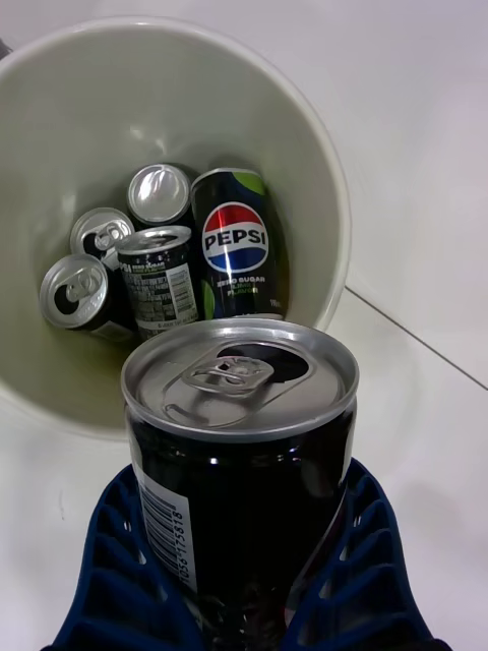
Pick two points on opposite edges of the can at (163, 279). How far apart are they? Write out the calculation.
Real size ≈ 4.4 cm
Endpoints: (127, 287), (192, 274)
Size in the image = √((192 - 127)² + (287 - 274)²) = 66 px
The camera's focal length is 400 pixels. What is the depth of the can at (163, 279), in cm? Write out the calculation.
Depth = focal length · real size / size in the image = 400 · 4.4 / 66 = 26.7 cm
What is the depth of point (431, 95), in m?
0.426
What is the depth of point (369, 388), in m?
0.418
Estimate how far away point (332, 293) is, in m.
0.191
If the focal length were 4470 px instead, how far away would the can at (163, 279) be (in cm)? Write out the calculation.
Depth = focal length · real size / size in the image = 4470 · 4.4 / 66 = 298.0 cm
